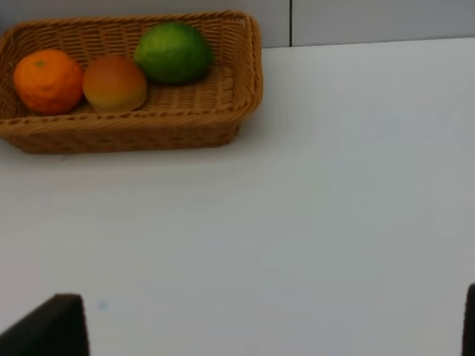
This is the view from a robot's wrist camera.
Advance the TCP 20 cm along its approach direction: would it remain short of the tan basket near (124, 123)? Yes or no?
yes
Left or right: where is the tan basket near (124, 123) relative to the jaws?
Left, no doubt.
